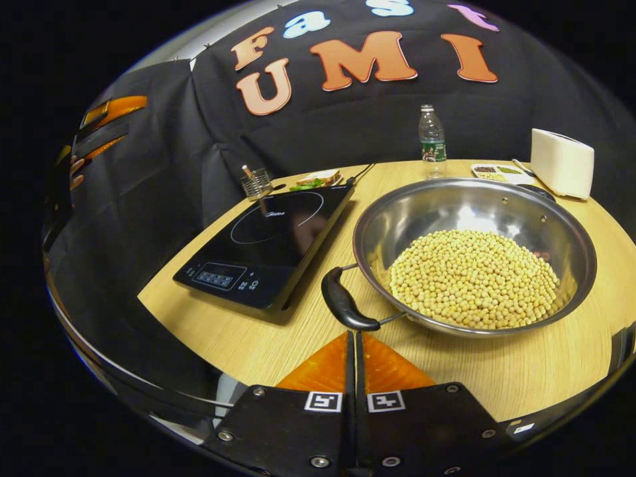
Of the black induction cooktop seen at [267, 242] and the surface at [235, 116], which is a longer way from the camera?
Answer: The surface at [235, 116].
